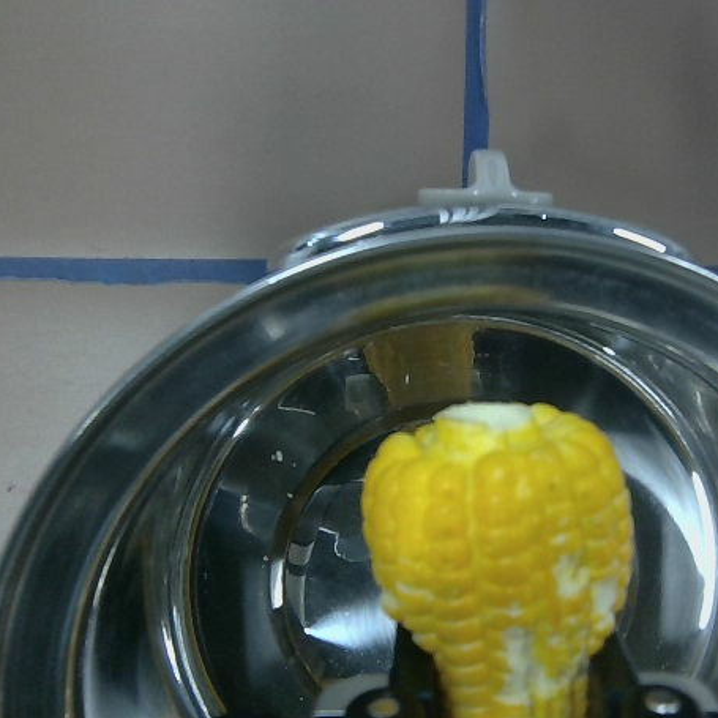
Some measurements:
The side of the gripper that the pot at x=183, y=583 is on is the left.
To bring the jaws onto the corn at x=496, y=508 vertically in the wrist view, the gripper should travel 3.9 centimeters up.
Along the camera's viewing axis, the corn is 12.8 centimeters out.
